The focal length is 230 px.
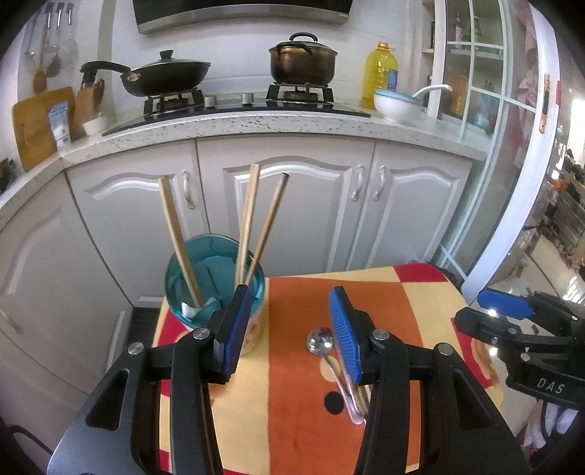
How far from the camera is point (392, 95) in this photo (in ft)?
1.506

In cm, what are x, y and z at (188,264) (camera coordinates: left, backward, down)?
(12.6, -26.0, 3.2)

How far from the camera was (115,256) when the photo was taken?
23.90 inches

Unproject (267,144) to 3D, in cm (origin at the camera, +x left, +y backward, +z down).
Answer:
(5.0, -48.3, -21.7)

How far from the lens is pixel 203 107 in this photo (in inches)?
20.24

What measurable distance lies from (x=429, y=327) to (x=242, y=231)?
1.160ft

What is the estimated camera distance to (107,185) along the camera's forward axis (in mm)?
456

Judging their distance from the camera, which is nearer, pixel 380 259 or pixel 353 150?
pixel 353 150

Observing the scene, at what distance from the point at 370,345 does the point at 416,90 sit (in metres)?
1.312

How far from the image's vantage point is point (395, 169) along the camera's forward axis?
57.0 cm

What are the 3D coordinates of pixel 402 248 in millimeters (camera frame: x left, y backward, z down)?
(-432, -786, 36)

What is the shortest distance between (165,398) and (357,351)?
30.8cm

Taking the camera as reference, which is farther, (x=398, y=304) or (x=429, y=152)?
(x=429, y=152)

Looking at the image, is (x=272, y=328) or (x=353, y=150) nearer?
(x=272, y=328)

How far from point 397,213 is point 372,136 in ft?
0.974

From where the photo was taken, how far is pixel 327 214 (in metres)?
0.635

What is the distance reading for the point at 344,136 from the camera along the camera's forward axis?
490 millimetres

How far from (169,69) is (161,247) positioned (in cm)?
54.2

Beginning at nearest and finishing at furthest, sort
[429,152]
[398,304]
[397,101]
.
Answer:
[398,304] → [397,101] → [429,152]

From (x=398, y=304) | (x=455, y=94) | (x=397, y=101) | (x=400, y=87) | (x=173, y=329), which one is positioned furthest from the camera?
(x=400, y=87)

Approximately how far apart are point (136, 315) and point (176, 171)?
0.716m

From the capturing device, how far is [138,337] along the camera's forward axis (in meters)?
0.721

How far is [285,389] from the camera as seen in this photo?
25.6 centimetres
